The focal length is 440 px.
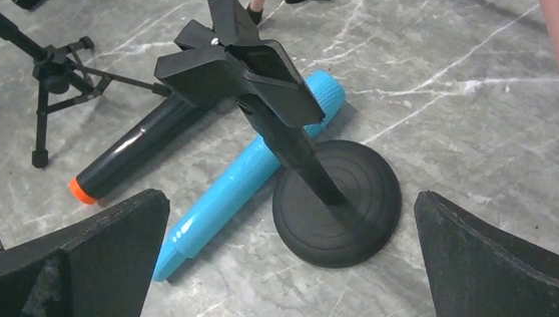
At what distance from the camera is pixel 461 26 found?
0.399m

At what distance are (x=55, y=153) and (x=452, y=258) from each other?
1.684 feet

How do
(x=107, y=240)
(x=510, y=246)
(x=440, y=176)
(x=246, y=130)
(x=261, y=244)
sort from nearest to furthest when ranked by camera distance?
(x=510, y=246)
(x=107, y=240)
(x=440, y=176)
(x=261, y=244)
(x=246, y=130)

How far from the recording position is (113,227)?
0.379 feet

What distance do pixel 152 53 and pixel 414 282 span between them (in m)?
0.396

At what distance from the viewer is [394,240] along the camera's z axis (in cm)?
34.4

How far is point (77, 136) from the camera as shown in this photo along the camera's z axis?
0.520 m

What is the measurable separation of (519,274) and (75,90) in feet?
1.850

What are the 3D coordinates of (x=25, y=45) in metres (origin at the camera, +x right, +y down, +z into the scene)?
(-0.246, -0.110, 0.431)

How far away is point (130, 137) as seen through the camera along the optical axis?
44.4 cm

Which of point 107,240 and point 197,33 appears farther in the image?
point 197,33

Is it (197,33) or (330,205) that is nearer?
(197,33)

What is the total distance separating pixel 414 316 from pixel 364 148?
13.8cm

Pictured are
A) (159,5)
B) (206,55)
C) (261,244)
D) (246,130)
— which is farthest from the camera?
(159,5)

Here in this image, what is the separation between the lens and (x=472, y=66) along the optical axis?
1.246 feet

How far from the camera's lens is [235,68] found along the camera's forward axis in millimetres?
166

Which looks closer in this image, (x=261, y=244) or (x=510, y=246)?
(x=510, y=246)

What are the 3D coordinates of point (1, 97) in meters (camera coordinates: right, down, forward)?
(-0.375, -0.082, 0.604)

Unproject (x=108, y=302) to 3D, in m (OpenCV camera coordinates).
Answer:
(-0.043, 0.036, 0.112)

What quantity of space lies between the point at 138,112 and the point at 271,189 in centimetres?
20.0

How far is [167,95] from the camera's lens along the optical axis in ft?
1.621

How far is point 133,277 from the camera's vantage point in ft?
0.421

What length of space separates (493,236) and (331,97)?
288 millimetres
